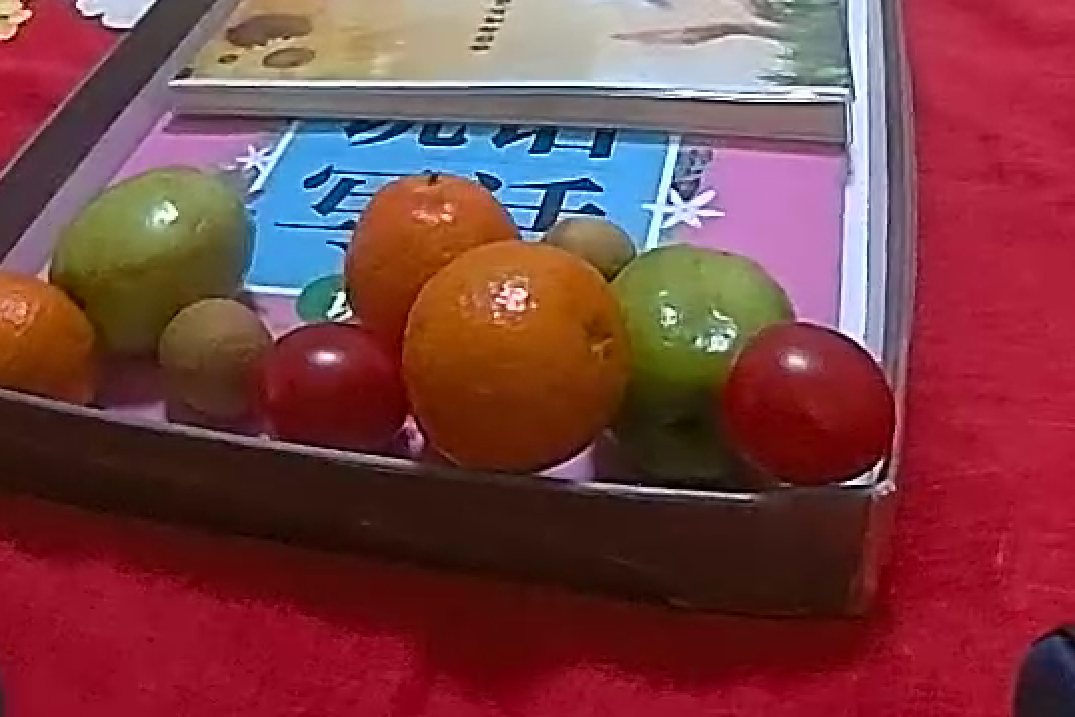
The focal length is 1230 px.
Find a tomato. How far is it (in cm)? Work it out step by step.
Pixel: (803, 403)
Edge pixels: (721, 404), (895, 404)
Apparent span = 895 − 721 = 174 px
Real span ≈ 3.0 cm
Depth = focal length × real span ÷ apparent span = 1230 × 3.0 ÷ 174 = 21.2 cm
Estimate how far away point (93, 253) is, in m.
0.270
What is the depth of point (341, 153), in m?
0.351
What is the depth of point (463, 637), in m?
0.228
